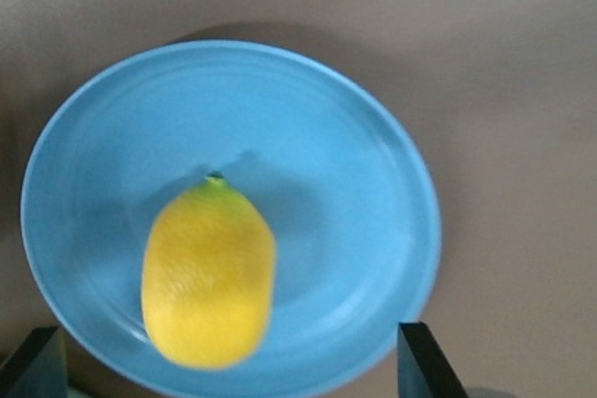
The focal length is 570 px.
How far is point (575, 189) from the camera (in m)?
0.273
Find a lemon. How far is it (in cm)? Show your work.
Location: (208, 269)
Edges: (201, 369), (215, 176)
Size in pixels = sqrt((215 - 201)^2 + (369 - 176)^2) = 194 px
Actual size: about 8.3 cm
Distance from the camera = focal length * actual size / size in pixels = 570 * 8.3 / 194 = 24.4 cm
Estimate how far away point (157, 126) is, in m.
0.267
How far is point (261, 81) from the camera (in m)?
0.252
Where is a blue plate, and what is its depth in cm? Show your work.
Location: (340, 182)
Edges: (22, 224), (439, 224)
Size in pixels = 439 - 22 = 417 px
Actual size: about 19.5 cm
Distance from the camera = focal length * actual size / size in pixels = 570 * 19.5 / 417 = 26.7 cm
